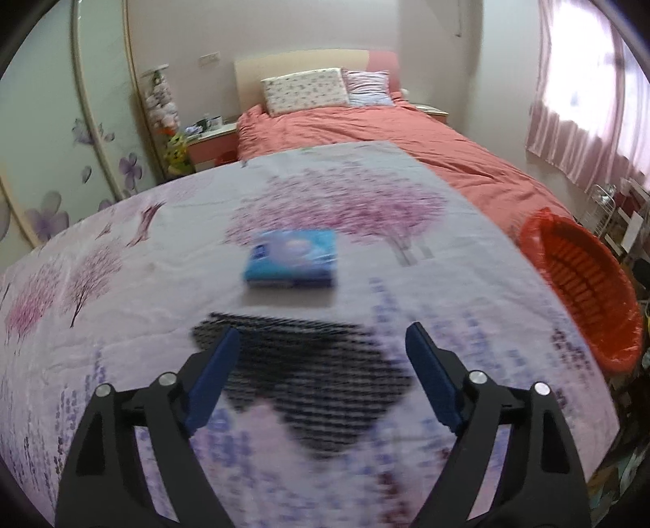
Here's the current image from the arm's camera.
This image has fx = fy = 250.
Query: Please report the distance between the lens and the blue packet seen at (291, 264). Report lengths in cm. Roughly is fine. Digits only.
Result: 18
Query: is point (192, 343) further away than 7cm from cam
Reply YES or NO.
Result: YES
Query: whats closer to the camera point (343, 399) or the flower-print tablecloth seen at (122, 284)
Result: point (343, 399)
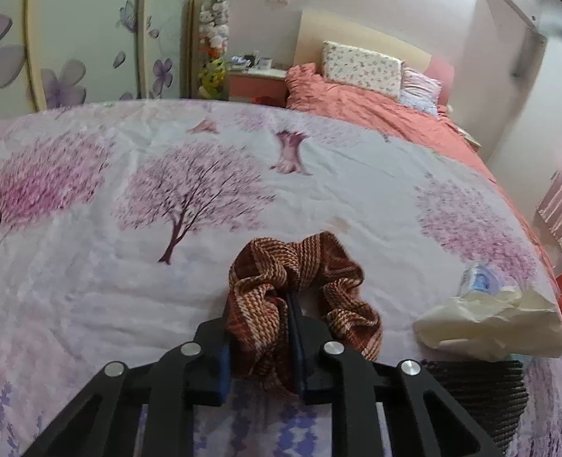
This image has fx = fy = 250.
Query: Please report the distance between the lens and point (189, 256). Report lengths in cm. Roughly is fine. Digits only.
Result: 15
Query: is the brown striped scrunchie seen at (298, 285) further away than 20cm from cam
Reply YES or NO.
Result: NO
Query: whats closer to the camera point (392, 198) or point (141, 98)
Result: point (392, 198)
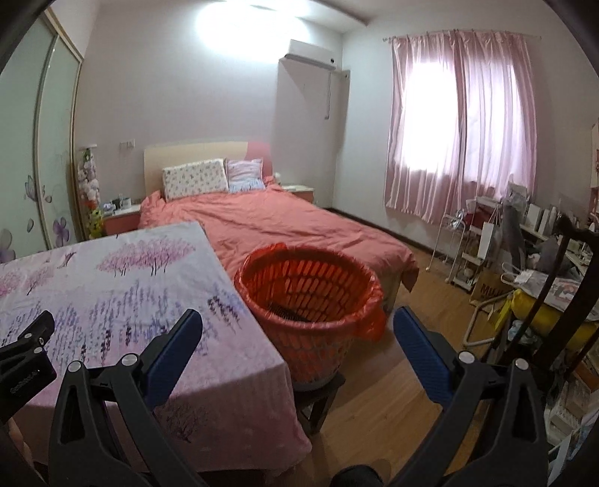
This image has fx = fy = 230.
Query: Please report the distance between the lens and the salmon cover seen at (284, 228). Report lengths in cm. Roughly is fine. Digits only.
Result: 142
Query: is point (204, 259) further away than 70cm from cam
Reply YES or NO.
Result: NO
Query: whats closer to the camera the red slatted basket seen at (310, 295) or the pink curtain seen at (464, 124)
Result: red slatted basket
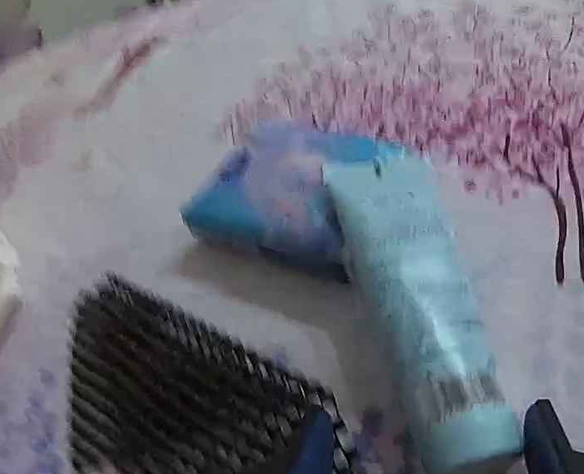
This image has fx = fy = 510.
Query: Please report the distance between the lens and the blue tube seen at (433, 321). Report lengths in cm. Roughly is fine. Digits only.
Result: 12
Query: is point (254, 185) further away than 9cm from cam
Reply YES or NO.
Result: YES
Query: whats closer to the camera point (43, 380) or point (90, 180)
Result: point (43, 380)
